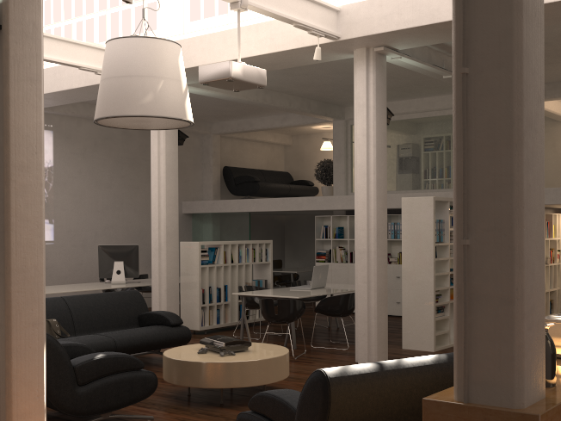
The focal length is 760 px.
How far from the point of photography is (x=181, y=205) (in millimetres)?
22380

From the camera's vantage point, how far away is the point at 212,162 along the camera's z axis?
22928mm

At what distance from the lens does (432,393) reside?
19.2ft

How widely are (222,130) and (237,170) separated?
4.80 ft

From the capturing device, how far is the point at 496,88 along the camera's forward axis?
411 cm

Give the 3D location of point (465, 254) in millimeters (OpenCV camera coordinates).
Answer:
(1021, 243, 4175)

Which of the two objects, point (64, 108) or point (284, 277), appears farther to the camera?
point (284, 277)

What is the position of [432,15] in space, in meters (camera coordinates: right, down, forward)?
(2.11, -2.70, 10.58)

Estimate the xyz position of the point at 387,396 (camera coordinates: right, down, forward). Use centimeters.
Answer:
(80, 139, 562)

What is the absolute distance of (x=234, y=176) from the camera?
23.2 metres

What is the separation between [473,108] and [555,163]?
57.3 ft

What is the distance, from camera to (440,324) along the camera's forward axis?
44.9 ft

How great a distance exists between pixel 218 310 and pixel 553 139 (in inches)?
417

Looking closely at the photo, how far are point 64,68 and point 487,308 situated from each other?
43.4 ft

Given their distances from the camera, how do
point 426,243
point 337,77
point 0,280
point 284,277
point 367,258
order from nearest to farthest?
point 0,280 < point 367,258 < point 426,243 < point 337,77 < point 284,277

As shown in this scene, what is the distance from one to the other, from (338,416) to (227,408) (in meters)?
3.94

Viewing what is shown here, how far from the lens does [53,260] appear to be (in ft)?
62.2

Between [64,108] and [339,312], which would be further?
[64,108]

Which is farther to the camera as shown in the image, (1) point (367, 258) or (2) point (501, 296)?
(1) point (367, 258)

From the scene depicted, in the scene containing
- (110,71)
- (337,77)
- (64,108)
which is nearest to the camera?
(110,71)

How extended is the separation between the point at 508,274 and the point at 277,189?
19.3 m

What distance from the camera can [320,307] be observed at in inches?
538

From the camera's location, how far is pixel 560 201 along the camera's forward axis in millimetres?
15535
